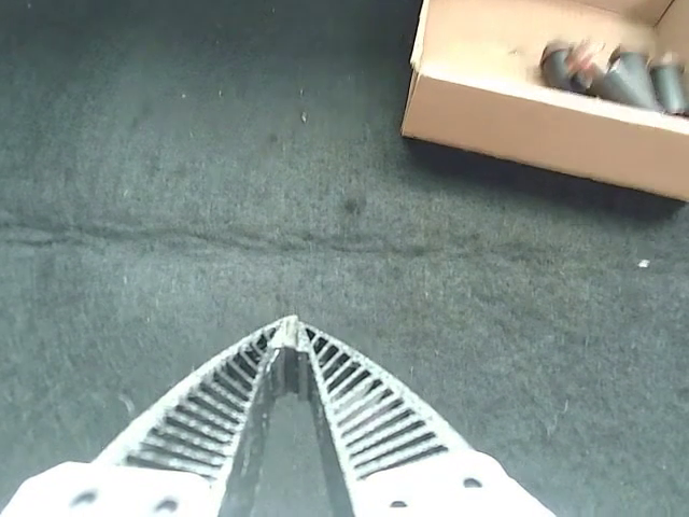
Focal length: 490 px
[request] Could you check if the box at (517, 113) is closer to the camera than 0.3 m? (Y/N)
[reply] Y
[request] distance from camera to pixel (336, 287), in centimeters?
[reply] about 19.1 cm
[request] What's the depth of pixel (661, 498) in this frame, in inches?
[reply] about 6.8 in
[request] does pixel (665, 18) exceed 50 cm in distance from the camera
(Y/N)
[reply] N
